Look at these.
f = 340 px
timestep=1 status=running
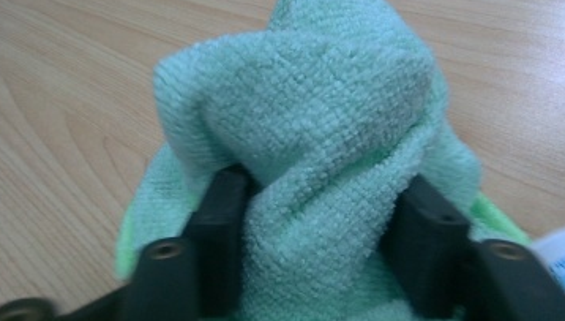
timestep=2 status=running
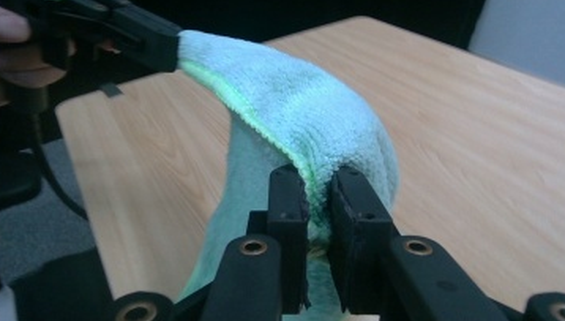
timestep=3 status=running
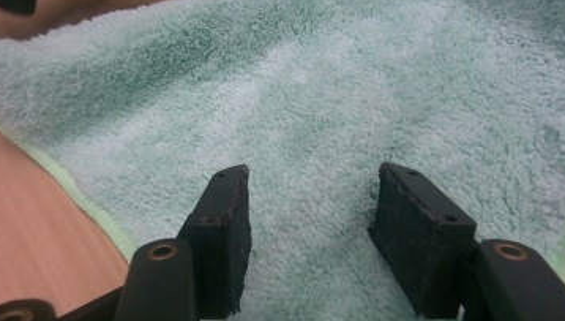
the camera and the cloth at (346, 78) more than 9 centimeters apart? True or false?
True
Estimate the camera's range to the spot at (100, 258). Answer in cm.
12.6
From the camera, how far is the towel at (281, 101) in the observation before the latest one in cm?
11.8
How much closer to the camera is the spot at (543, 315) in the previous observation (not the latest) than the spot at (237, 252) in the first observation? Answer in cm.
2.3
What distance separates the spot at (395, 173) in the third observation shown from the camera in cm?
8.9
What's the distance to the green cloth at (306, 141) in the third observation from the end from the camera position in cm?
7.7
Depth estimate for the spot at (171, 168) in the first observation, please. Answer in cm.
11.4
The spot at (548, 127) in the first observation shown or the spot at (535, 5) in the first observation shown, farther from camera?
spot at (535, 5) in the first observation shown
